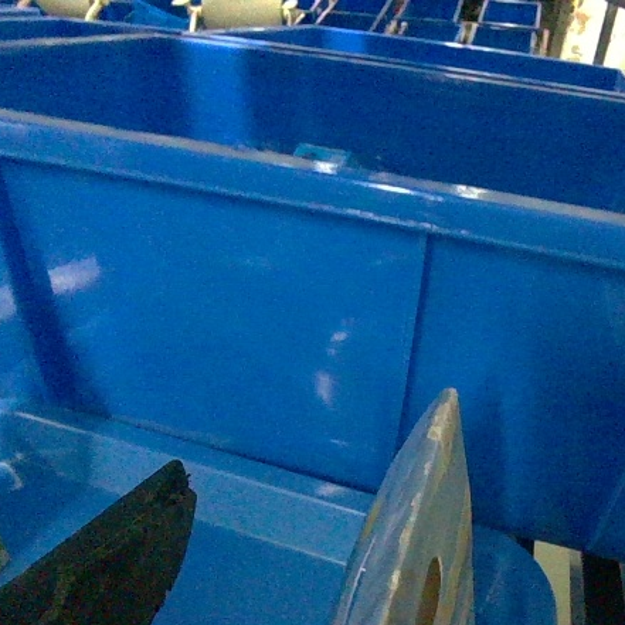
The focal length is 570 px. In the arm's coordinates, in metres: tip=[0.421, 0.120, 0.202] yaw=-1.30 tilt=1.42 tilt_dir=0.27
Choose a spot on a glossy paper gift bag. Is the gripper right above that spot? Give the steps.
Glossy paper gift bag: at (400, 567)
Spot straight below the gripper: (420, 522)
Gap right in the picture: about -0.004 m
Gap up in the picture: about -0.010 m
Picture right, in the arm's axes = (cos(yaw), sin(yaw)) = (cos(-1.30), sin(-1.30)) = (0.267, -0.964)
Picture up, in the arm's axes = (-sin(yaw), cos(yaw)) = (0.964, 0.267)
Move = gap right * picture right + gap up * picture up = -0.004 * (0.267, -0.964) + (-0.010) * (0.964, 0.267) = (-0.011, 0.001) m
Goal = tip + move = (0.421, 0.120) + (-0.011, 0.001) = (0.410, 0.121) m
Distance to move = sqrt((-0.011)^2 + 0.001^2) = 0.011 m
Lined up (within 0.02 m)? 0.011 < 0.02, so yes
